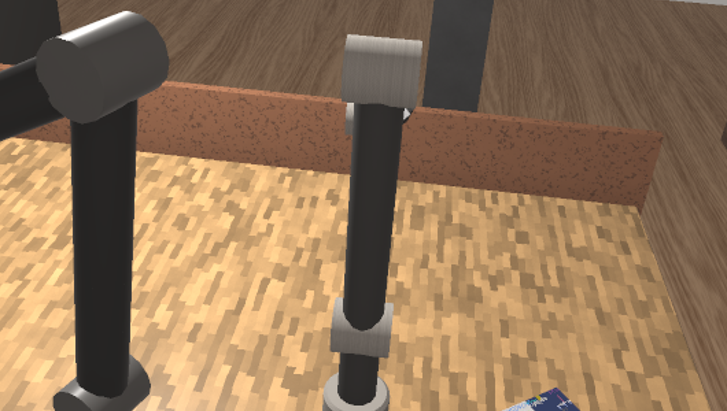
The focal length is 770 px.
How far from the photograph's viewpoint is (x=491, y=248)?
3.975ft

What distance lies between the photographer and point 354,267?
76.8cm

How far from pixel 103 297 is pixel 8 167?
832 millimetres

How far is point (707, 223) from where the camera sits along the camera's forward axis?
2580 millimetres

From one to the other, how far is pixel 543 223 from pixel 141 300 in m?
0.65

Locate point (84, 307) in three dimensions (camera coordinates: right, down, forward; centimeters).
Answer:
(-22.3, 8.2, 61.7)

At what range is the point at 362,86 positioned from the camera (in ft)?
2.08

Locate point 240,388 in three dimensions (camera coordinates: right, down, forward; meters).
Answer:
(-0.147, 0.219, 0.934)

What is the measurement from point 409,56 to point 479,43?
1240 millimetres

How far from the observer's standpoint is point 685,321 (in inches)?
84.71

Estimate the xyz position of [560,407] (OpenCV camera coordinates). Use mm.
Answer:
(224, 229, 894)

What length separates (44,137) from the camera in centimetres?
140.2

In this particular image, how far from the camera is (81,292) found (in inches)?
23.97

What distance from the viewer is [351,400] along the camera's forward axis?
34.44 inches

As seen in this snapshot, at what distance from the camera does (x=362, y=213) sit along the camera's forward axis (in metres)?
0.72
